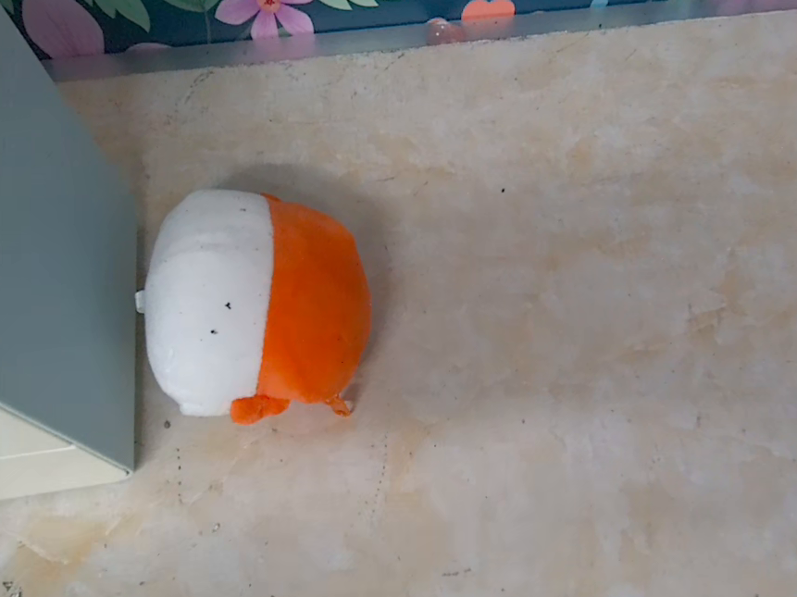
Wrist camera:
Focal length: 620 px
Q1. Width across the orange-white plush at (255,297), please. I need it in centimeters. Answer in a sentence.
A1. The orange-white plush at (255,297) is roughly 9.2 cm across.

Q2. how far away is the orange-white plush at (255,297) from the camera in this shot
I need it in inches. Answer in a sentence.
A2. The orange-white plush at (255,297) has a depth from the camera of 9.4 in.

